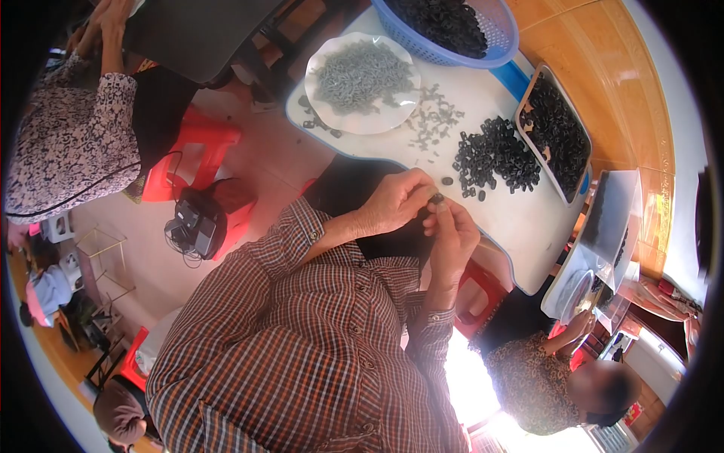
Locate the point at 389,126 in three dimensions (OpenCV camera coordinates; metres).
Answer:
(0.049, -0.160, 0.351)

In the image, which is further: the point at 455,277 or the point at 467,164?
the point at 467,164

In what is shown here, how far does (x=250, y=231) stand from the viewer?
1.03 meters

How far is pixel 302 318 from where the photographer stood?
260mm

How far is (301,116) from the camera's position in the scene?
349 millimetres

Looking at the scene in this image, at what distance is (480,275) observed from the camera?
3.556ft

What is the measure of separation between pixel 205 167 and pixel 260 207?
0.34 meters

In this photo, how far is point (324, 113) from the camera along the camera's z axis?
33.4 centimetres

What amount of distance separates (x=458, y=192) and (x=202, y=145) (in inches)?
40.46

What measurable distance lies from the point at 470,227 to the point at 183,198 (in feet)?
2.79

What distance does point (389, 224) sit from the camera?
32.5cm

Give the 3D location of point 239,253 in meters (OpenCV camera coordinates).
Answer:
(-0.189, 0.045, 0.331)

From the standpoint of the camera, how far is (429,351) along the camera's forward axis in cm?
36.7

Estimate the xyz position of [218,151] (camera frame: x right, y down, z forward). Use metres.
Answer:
(-0.591, -0.308, 0.809)

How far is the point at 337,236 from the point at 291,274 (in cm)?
10.8

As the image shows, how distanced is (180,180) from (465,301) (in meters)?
1.69

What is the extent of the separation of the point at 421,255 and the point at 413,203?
175 mm

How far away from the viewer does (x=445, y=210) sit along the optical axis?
33.2 cm

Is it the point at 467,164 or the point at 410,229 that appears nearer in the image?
the point at 467,164

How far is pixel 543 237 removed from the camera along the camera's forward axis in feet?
1.60
